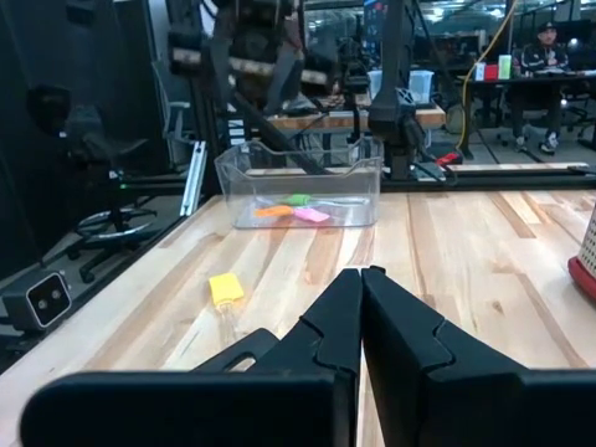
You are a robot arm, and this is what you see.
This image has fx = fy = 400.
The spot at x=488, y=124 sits 172.7 in from the camera.
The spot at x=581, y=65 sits 143.6 in from the camera.
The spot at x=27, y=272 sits 102.3 in from the camera.
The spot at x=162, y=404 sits 1.4 in from the camera.
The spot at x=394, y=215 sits 25.2 in from the camera.
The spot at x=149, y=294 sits 19.1 in from the camera.
